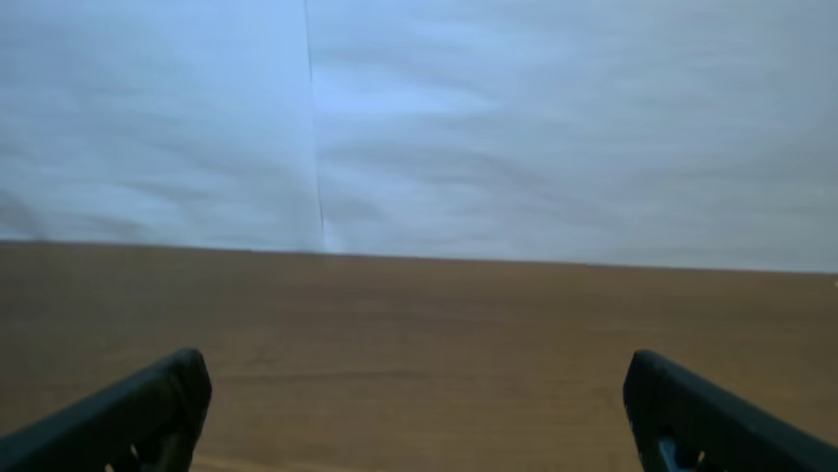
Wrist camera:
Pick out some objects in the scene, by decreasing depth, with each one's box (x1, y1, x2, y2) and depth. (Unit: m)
- white paper sheet: [0, 0, 322, 250], 0.644 m
- white paper sheet: [309, 0, 838, 270], 0.568 m

